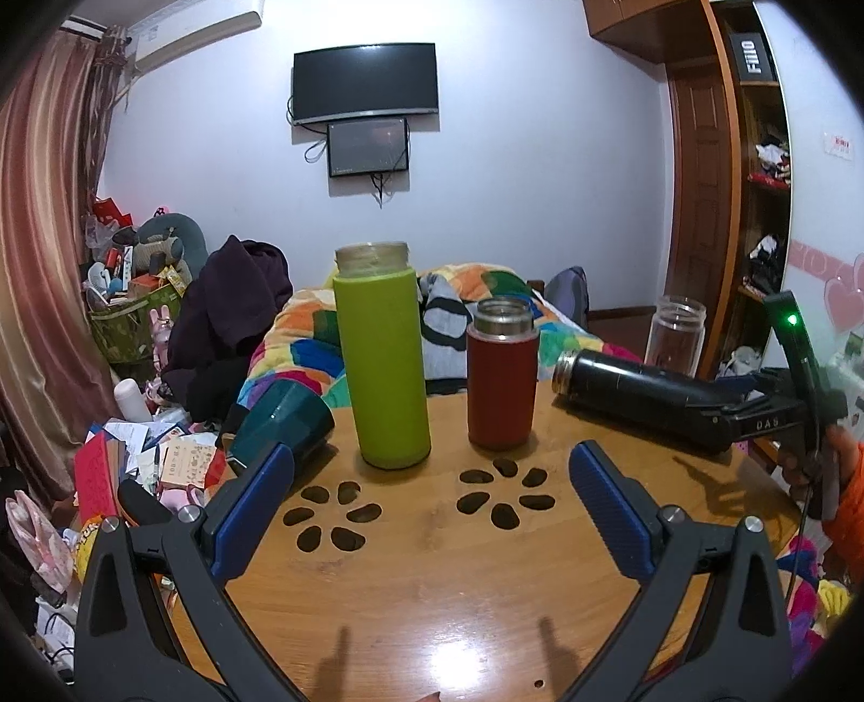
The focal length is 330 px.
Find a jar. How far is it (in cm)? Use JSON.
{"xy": [502, 335], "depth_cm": 24.3}
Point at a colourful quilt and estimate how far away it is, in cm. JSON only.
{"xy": [301, 349], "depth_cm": 69.2}
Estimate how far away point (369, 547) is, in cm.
19.4
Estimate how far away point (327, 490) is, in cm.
24.4
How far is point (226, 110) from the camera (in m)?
1.161
